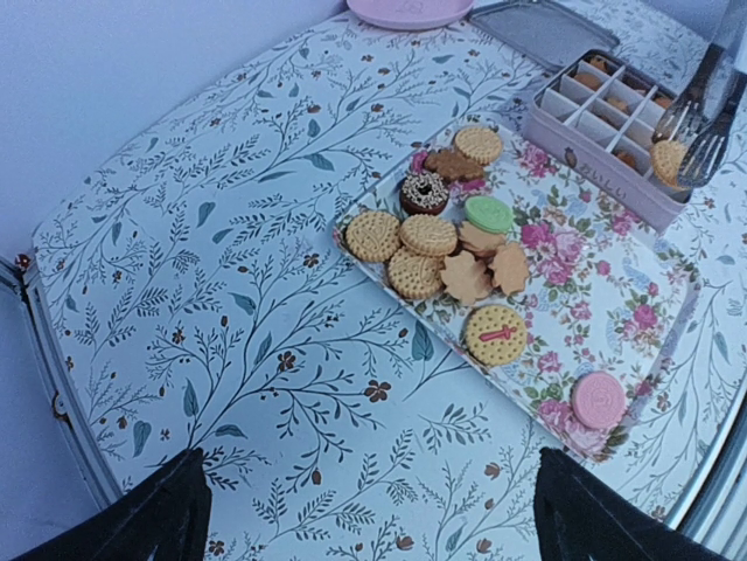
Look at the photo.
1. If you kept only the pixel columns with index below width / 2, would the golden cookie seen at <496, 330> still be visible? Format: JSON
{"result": "no"}
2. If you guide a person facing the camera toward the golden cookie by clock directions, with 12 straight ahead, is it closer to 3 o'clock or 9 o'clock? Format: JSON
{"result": "9 o'clock"}
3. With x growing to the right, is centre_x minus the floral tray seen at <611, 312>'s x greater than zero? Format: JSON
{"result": "no"}
